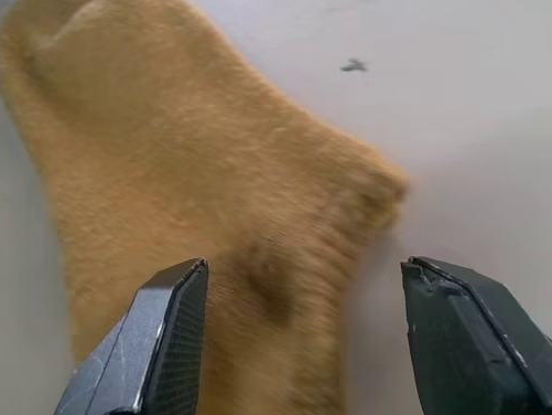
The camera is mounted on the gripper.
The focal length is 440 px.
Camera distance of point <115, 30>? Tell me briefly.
Seen from the camera, point <115, 30> lies at a depth of 145 mm.

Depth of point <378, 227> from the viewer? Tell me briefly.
The estimated depth of point <378, 227> from the camera is 108 mm.

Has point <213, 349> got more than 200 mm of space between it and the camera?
no

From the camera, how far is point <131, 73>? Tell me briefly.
From the viewpoint of this photo, point <131, 73> is 140 mm away.

